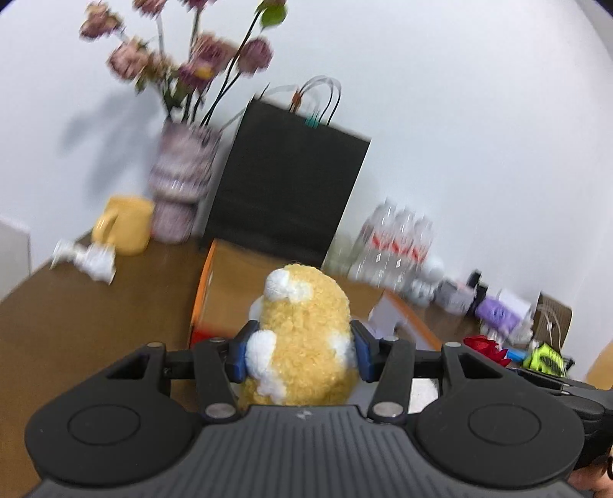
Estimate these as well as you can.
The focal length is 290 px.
what is distance of the spot at pixel column 349, row 479 to the camera
around 3.9 centimetres
I want to know how far the spot at pixel column 254, row 97 is from the camera.
around 47.4 centimetres
Which is more close to camera, the spot at pixel column 186, row 69 or the spot at pixel column 408, row 244?
the spot at pixel column 186, row 69
Work out how far the spot at pixel column 516, row 262 is from the camera's viewpoint.
around 86.7 centimetres
How far back from the lens is the spot at pixel column 446, row 369?
around 7.9 centimetres
What's the distance to the spot at pixel column 277, row 320 from the camera position?
around 13.0 centimetres
